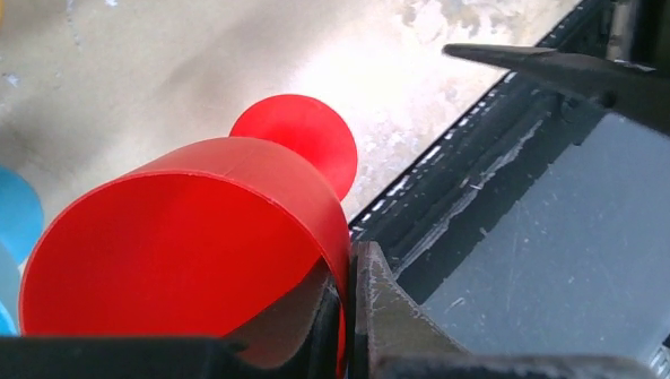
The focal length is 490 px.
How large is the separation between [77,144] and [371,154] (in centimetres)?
21.0

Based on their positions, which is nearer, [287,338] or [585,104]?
[287,338]

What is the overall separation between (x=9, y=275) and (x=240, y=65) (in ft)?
0.670

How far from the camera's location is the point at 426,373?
1.29 inches

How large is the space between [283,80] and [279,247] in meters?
0.213

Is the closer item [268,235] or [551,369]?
[551,369]

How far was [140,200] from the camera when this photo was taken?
0.513 feet

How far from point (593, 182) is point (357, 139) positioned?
12.09 inches

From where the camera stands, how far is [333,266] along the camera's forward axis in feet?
0.385

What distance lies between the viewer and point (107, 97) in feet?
1.039

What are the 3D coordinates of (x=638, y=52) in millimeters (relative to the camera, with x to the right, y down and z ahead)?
(145, -65, 216)

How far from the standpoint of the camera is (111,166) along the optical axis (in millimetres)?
327

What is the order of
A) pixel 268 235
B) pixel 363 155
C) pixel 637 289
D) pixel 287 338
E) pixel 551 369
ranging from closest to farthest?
pixel 551 369 → pixel 287 338 → pixel 268 235 → pixel 363 155 → pixel 637 289

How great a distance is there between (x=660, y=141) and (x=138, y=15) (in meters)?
0.589

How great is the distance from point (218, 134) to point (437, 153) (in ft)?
0.631

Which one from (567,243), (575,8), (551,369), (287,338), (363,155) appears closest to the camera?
(551,369)

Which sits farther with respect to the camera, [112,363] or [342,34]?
[342,34]

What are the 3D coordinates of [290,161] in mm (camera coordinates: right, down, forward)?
(-13, -9, 151)

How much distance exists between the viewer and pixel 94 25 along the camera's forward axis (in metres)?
0.304

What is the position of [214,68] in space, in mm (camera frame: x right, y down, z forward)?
(-82, -83, 338)

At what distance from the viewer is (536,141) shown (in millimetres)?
473

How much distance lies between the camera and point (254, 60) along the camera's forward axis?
1.144ft

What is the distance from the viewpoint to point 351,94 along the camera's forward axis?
386 millimetres
